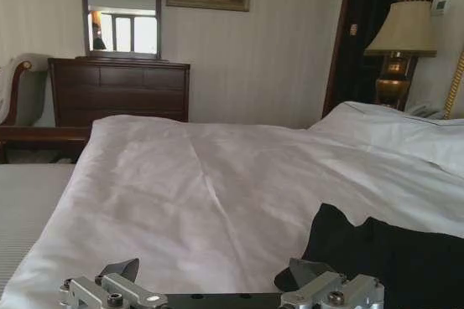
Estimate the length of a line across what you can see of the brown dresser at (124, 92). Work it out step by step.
True size ≈ 113.3 cm
Edge pixels: (52, 92), (188, 92)
Size in the image = 188 - 52 = 136 px
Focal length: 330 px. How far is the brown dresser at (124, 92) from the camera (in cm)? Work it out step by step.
Depth = focal length × true size / size in the image = 330 × 113.3 / 136 = 274.9 cm
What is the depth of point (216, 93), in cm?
340.0
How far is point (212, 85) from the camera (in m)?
3.37
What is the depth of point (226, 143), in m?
1.10
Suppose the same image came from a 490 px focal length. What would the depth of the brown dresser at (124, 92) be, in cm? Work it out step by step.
Depth = focal length × true size / size in the image = 490 × 113.3 / 136 = 408.2 cm
